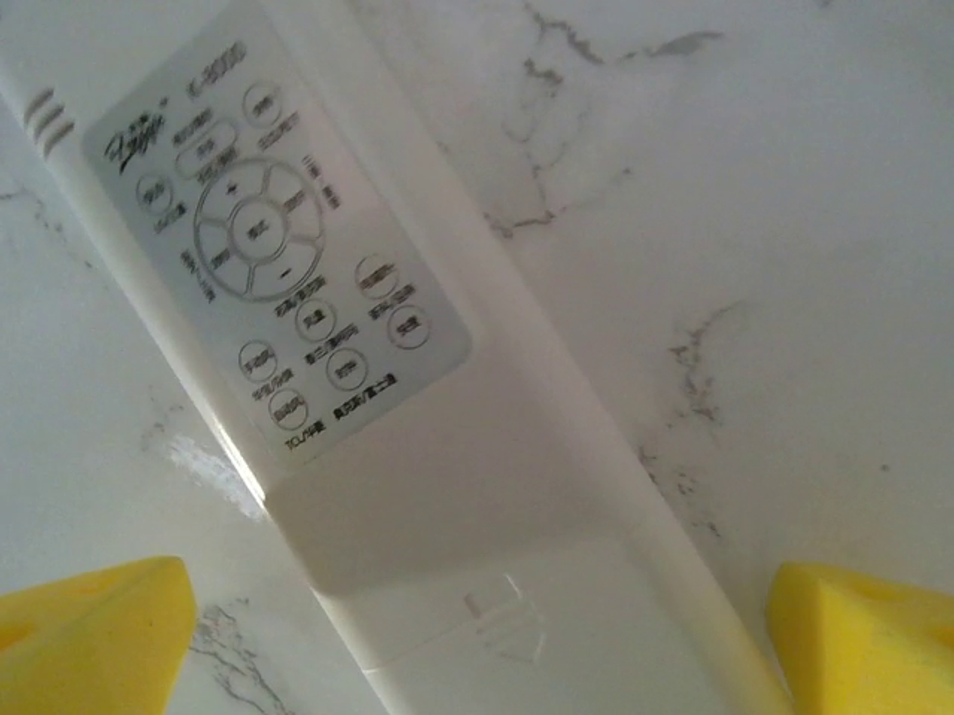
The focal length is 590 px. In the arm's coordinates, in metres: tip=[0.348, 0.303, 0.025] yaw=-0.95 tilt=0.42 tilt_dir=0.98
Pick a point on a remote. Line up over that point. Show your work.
Remote: pixel (447, 478)
Spot straight below the gripper: (480, 588)
Gap right in the image ≈ -0.003 m
Gap up in the image ≈ 0.020 m
Image right, in the arm's axes = (cos(yaw), sin(yaw)) = (cos(-0.95), sin(-0.95)) = (0.582, -0.813)
Image up, in the arm's axes = (-sin(yaw), cos(yaw)) = (0.813, 0.582)
Move = gap right * image right + gap up * image up = -0.003 * (0.582, -0.813) + 0.020 * (0.813, 0.582) = (0.015, 0.014) m
Goal = tip + move = (0.348, 0.303) + (0.015, 0.014) = (0.363, 0.317) m
Length of the move = sqrt(0.015^2 + 0.014^2) = 0.021 m
Lined up before the move (within 0.02 m)? 0.021 >= 0.02, so no
